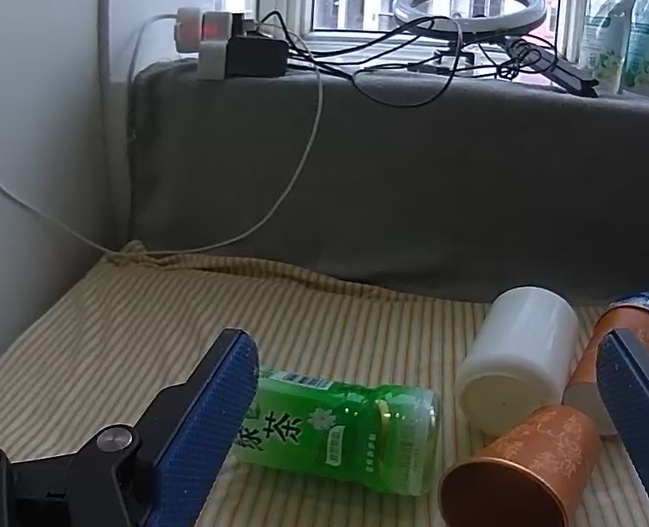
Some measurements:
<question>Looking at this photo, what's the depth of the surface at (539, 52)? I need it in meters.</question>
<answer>0.509</answer>
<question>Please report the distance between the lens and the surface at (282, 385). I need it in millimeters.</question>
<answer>293</answer>
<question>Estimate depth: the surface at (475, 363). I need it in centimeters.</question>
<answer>30.4</answer>
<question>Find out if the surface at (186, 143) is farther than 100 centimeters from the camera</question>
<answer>No.</answer>
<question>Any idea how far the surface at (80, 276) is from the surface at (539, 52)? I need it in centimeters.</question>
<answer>59.7</answer>
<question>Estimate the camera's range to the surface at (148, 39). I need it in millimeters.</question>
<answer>567</answer>
